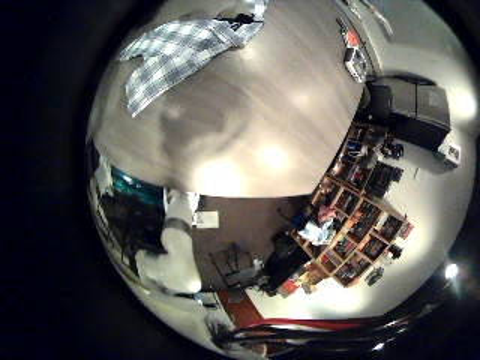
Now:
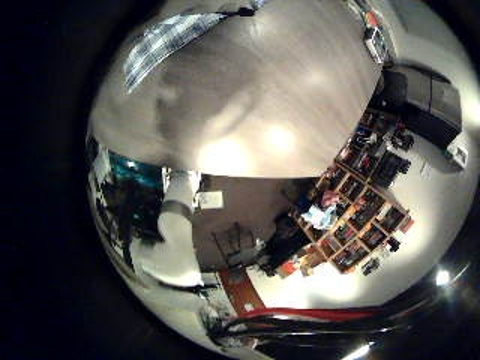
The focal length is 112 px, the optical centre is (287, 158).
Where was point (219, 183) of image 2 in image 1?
[216, 204]
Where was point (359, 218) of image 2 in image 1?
[357, 230]
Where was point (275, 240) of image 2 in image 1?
[273, 260]
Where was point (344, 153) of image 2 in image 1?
[336, 168]
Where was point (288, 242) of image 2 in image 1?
[288, 260]
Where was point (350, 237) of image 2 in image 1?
[350, 250]
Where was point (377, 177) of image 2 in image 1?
[371, 189]
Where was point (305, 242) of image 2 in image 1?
[304, 259]
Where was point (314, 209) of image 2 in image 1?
[310, 225]
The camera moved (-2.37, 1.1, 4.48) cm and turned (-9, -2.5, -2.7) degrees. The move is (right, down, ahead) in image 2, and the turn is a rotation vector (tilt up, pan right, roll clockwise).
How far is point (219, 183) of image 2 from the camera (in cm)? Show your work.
Same point in image 1: (216, 204)
Lens distortion: too large to triangulate
Estimated depth: about 112.9 cm
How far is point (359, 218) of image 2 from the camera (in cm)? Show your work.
Same point in image 1: (357, 230)
Lens distortion: too large to triangulate
Estimated depth: about 158.6 cm
